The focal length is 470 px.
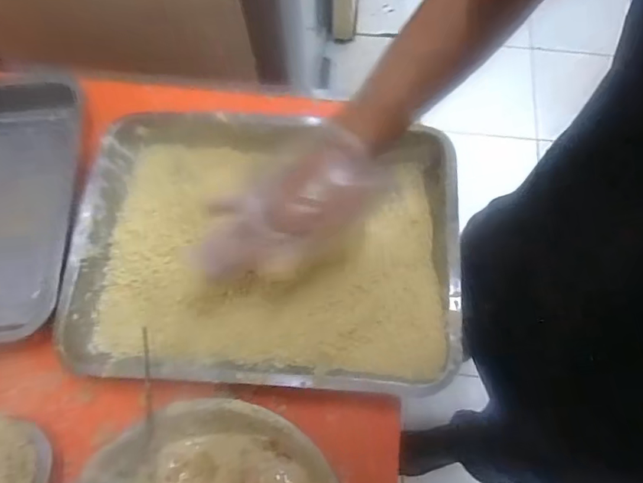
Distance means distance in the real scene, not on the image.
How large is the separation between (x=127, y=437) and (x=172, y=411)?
1.70 inches

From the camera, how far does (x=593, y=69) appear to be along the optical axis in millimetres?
1581

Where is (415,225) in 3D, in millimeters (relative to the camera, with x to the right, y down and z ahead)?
(103, -17, 509)

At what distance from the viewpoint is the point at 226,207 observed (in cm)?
53.3

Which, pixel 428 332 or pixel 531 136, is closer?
pixel 428 332

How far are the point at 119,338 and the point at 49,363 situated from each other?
8.2 cm

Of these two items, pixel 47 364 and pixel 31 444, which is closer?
pixel 31 444

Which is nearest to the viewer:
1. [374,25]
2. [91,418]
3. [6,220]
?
[91,418]

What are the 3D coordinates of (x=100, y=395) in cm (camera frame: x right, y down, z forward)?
(-22.2, 15.5, 48.3)

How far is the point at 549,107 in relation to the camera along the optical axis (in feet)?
5.387

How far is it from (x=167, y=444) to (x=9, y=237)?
0.322m

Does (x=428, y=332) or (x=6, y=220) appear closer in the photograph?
(x=428, y=332)

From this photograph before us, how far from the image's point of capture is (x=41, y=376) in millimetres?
489

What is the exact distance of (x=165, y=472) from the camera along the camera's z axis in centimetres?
42.5

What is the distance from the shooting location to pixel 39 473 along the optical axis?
16.46 inches

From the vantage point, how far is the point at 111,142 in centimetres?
53.3

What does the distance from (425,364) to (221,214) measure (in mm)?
272

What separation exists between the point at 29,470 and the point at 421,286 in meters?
0.385

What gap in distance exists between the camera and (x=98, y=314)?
19.33 inches

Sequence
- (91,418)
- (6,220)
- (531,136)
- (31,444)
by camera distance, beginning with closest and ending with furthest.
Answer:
(31,444), (91,418), (6,220), (531,136)

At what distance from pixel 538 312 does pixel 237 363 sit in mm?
298

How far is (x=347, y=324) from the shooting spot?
1.505 feet

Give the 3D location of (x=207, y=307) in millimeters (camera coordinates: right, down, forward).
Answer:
(-115, 67, 482)
